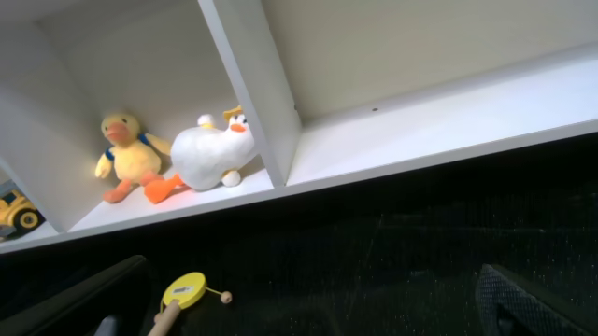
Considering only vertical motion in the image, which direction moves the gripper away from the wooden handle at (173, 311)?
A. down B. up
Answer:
B.
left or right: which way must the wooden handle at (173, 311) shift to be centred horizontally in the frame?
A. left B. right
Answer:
B.
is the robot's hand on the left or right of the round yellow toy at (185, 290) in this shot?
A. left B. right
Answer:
B.
